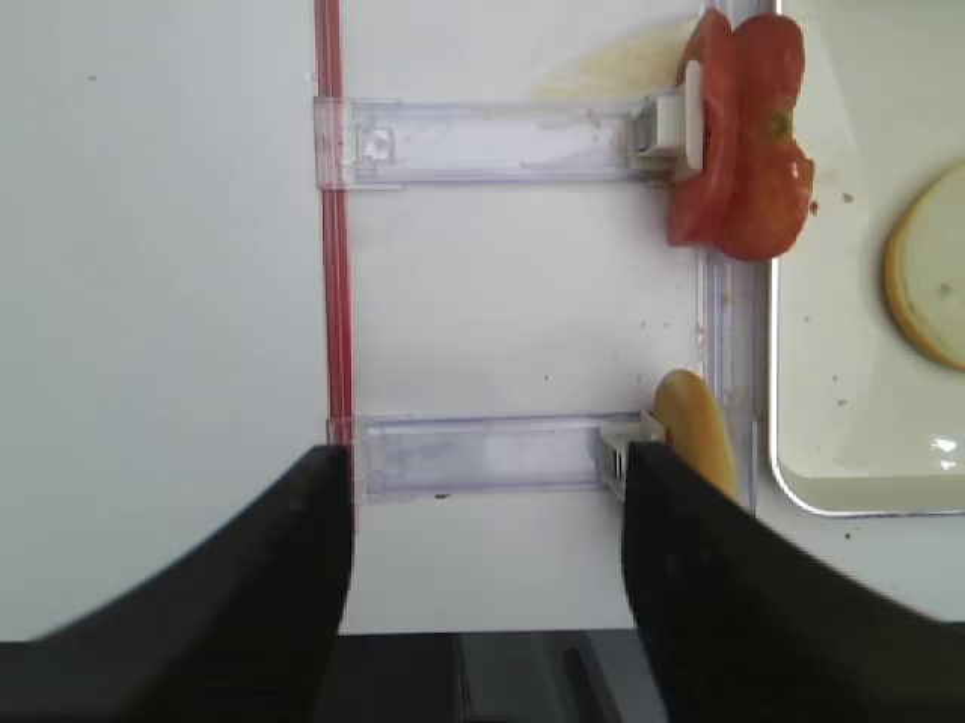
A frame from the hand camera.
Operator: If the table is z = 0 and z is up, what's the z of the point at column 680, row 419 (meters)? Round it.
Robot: It's 0.07 m up.
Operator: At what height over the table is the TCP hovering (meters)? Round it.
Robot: The drop is 0.21 m.
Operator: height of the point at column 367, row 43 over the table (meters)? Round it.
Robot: Its height is 0.00 m.
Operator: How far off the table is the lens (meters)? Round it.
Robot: It's 0.33 m up.
